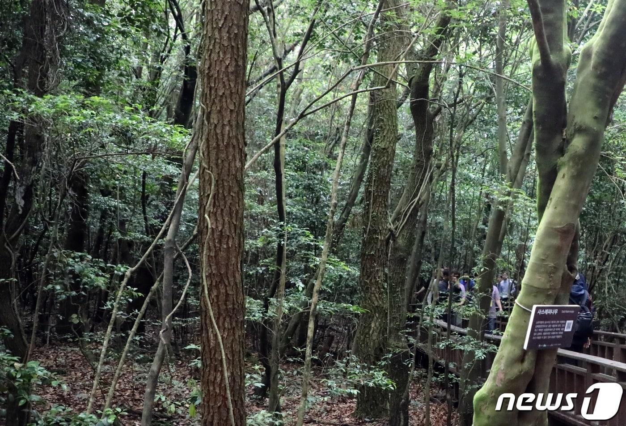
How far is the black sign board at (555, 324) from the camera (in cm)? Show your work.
Edges: (523, 348), (579, 306)
Physical span: about 44.4 cm
Span in pixels = sqrt((579 - 523)^2 + (348 - 306)^2) = 70 px
Focal length: about 520 px
Depth = focal length * physical span / span in pixels = 520 * 44.4 / 70 = 329.8 cm
